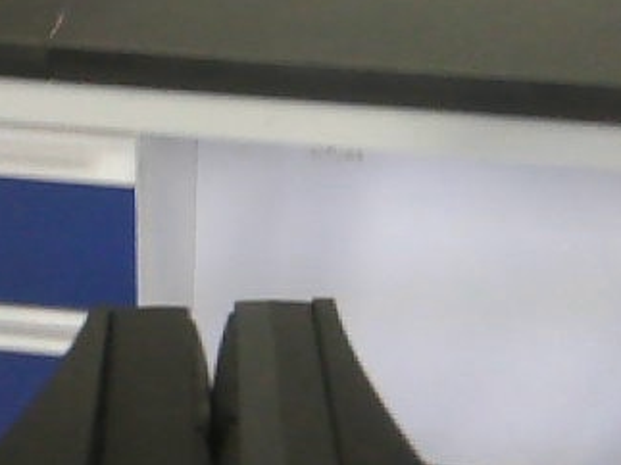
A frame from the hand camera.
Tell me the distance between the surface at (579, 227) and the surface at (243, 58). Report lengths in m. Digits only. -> 0.586
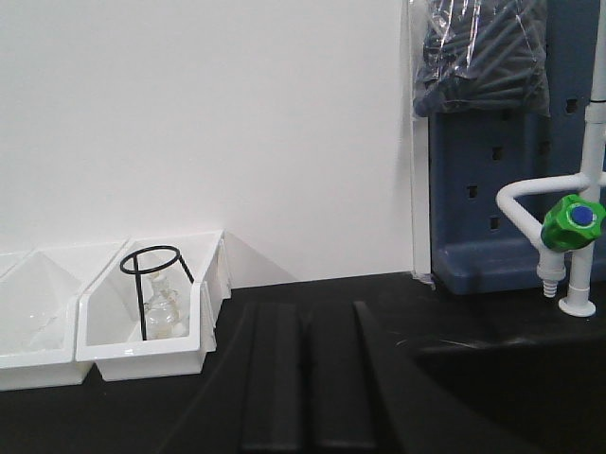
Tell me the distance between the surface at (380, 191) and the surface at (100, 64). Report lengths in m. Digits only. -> 0.457
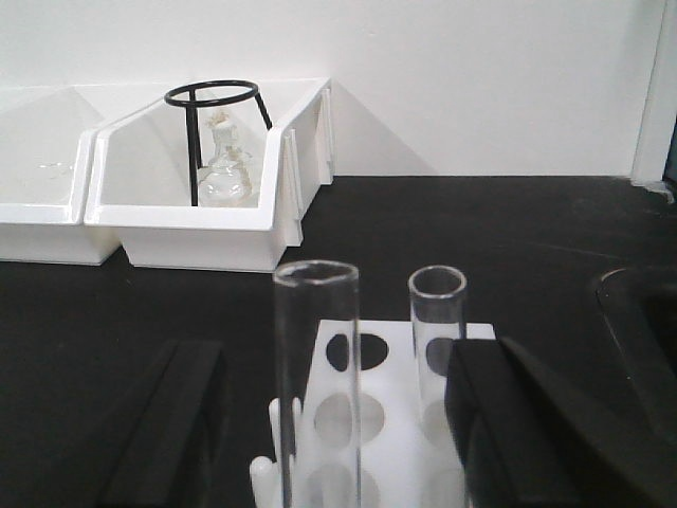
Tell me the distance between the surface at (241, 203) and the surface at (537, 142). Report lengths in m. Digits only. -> 0.312
